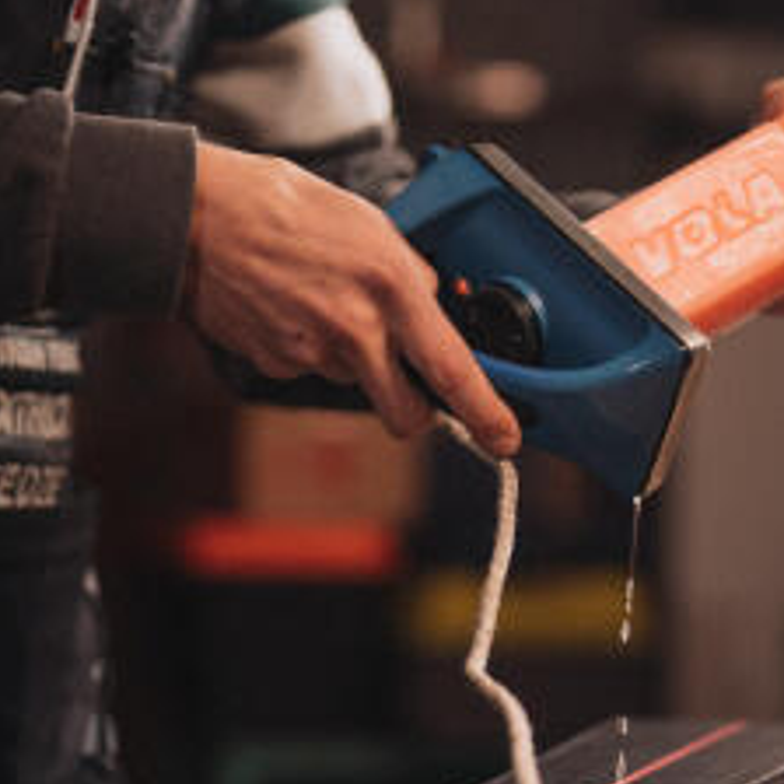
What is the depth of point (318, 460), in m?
2.90
